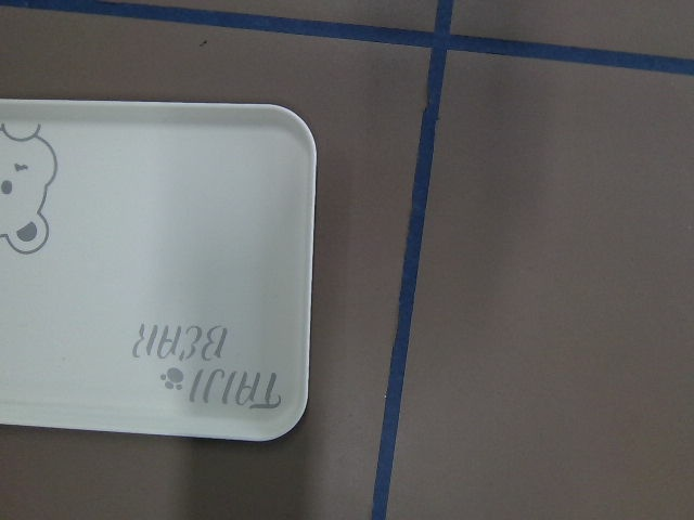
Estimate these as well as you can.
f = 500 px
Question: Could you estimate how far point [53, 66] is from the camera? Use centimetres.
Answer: 34.8 centimetres

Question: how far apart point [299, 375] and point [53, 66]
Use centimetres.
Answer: 27.4 centimetres

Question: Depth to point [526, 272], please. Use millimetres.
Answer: 334 millimetres

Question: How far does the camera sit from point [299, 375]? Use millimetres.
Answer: 340 millimetres

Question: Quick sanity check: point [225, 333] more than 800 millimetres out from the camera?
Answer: Nope

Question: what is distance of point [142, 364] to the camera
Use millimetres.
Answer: 347 millimetres

